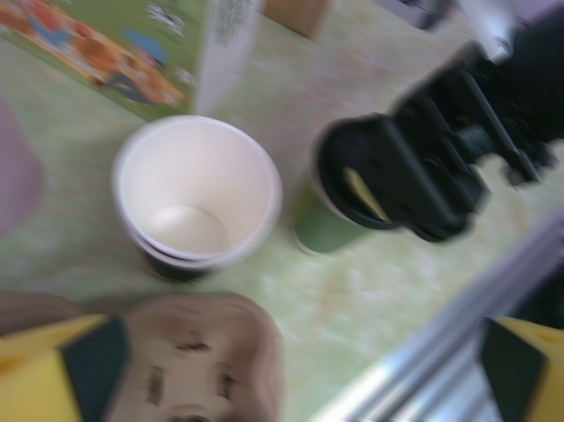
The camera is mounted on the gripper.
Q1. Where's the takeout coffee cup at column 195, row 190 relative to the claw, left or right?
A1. Left.

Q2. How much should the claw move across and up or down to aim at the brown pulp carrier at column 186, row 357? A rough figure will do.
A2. 0.08 meters left / 0.15 meters down.

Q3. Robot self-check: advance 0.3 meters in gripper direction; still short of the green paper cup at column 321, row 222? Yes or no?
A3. No.

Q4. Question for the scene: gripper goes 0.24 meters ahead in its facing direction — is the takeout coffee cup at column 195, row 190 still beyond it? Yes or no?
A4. No.

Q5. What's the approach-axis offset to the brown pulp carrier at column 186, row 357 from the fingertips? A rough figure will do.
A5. Approx. 0.10 meters.

